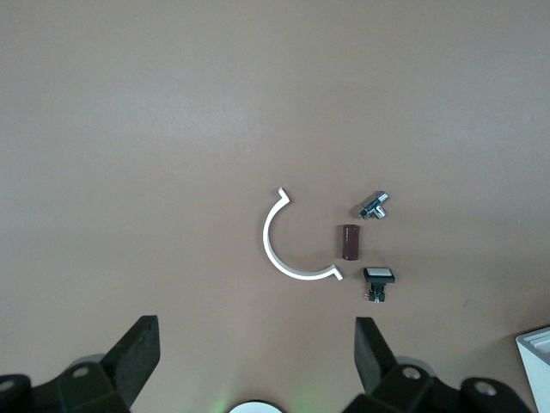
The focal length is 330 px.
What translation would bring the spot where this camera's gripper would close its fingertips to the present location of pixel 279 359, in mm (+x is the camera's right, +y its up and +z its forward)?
(14, -238, 505)

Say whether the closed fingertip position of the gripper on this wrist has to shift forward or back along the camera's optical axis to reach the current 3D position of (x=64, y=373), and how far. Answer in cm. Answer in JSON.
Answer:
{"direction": "back", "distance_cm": 6.2}

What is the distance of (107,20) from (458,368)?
924 millimetres

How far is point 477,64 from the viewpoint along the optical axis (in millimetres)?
558

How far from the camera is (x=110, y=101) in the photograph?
60.9cm

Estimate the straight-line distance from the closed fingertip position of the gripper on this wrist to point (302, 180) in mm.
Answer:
463

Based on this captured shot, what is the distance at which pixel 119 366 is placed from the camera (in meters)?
0.115

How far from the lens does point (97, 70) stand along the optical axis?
601 millimetres

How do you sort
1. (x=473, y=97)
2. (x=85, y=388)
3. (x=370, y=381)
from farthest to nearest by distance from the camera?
(x=473, y=97)
(x=370, y=381)
(x=85, y=388)

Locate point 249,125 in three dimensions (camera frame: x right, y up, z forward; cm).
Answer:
(-5.0, 15.3, 59.9)

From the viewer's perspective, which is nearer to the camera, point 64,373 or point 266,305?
point 64,373

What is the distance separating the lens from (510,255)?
605mm

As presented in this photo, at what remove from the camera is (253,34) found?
0.574 m

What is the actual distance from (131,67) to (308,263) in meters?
0.485

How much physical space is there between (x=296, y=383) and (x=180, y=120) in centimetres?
56.3

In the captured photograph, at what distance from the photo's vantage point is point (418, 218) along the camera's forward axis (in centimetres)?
60.6

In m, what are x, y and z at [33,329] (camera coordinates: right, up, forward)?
(-0.516, -0.250, 0.696)

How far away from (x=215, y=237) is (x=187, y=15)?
0.398m

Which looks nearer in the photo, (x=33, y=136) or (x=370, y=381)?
(x=370, y=381)

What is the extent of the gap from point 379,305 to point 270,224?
261 mm

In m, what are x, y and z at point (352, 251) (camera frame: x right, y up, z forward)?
(0.135, -0.074, 0.599)

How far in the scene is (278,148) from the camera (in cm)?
60.3

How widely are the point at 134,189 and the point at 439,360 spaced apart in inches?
26.66

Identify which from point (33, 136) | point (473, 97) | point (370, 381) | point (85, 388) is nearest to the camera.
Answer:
point (85, 388)

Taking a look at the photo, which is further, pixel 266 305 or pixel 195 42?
pixel 266 305

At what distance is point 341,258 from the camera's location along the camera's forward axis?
2.059 ft

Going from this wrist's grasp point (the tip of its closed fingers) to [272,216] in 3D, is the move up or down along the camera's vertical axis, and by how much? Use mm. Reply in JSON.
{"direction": "up", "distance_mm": 51}
